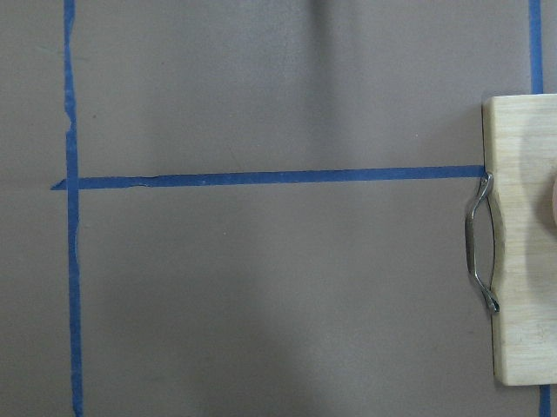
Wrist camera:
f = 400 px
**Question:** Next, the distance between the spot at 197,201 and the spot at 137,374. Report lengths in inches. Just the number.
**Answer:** 6.2

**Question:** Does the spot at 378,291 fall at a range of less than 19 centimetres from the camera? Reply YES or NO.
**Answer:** NO.

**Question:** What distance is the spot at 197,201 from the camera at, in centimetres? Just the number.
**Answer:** 34.7

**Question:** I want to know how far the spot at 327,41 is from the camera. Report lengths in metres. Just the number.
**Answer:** 0.346

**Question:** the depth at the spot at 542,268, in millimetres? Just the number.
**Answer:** 329

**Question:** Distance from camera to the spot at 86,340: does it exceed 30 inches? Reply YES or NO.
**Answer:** NO.

